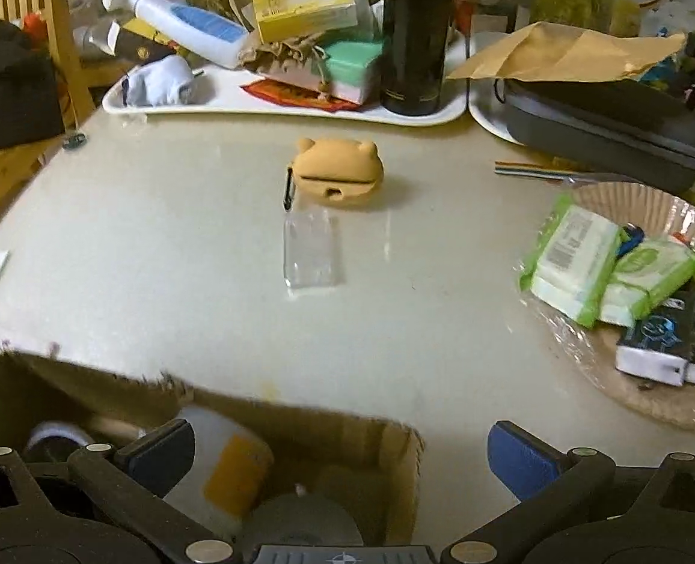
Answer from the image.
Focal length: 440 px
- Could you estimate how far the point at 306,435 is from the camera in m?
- 0.201 metres
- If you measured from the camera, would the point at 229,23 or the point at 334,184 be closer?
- The point at 334,184
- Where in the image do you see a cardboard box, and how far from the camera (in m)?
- 397,439, 0.185 metres
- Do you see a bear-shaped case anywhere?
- Yep
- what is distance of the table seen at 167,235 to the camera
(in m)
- 0.349 metres
